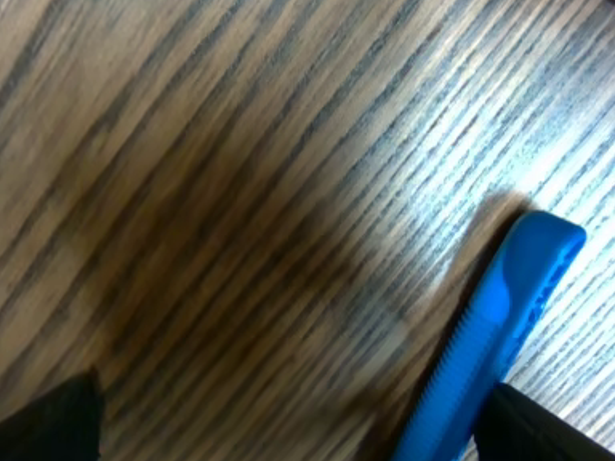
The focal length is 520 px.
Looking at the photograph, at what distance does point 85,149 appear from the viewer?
0.081 meters

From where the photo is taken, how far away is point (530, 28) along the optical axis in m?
0.082

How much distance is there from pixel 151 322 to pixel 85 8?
0.053 m

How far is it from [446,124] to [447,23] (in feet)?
0.052

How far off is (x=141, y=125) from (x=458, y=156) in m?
0.052

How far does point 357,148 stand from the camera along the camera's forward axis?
86 millimetres

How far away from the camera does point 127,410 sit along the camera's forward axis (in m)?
0.099

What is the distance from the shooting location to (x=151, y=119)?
0.080m

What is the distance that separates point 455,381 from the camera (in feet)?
0.316

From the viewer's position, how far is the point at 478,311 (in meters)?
0.094

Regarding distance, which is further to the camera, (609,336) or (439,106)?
(609,336)

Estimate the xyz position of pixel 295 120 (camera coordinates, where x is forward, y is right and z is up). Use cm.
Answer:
(8.3, -0.2, 1.8)

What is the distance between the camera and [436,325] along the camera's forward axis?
0.100m

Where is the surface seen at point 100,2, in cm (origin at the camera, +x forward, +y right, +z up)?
(7.4, -3.0, 3.3)

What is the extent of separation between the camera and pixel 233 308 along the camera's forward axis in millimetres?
94

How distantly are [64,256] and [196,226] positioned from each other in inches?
0.90

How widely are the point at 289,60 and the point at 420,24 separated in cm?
2.1

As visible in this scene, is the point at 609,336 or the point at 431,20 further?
the point at 609,336

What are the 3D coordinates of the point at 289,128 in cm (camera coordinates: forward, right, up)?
(8.4, -0.3, 1.6)

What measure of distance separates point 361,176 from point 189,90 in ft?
0.102
